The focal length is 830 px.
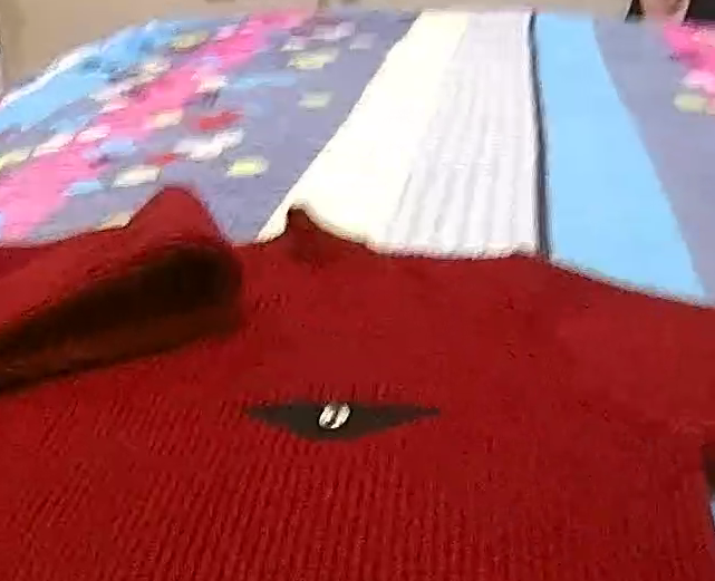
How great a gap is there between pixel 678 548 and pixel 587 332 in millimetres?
157

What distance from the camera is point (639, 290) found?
1.520ft

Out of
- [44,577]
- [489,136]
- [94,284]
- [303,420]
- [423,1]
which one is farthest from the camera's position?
[423,1]

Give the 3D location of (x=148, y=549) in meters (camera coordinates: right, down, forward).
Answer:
(-0.080, 0.096, 0.301)

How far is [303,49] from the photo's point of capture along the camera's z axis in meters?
1.216

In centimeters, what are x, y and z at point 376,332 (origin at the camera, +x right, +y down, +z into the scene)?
(1.0, 2.2, 43.0)

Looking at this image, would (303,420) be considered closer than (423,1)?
Yes

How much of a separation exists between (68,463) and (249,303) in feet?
0.501

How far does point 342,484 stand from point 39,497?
0.428 ft

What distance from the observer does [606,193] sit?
0.649 meters

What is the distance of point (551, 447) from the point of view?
338 millimetres

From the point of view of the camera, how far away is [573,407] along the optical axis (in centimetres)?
36.1

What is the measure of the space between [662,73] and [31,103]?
862 millimetres

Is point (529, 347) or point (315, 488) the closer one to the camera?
point (315, 488)

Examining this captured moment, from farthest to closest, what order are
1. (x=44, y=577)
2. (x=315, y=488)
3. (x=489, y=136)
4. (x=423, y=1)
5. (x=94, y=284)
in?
(x=423, y=1), (x=489, y=136), (x=94, y=284), (x=315, y=488), (x=44, y=577)

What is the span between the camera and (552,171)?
695 millimetres

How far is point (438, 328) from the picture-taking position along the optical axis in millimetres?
428

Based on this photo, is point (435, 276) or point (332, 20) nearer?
point (435, 276)

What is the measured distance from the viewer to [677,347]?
403 millimetres

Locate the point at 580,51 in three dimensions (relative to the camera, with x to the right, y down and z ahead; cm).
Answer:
(31.9, -35.9, 116.7)

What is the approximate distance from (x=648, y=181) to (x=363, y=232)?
0.862 ft

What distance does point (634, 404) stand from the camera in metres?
0.359

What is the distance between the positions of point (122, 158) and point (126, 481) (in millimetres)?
530
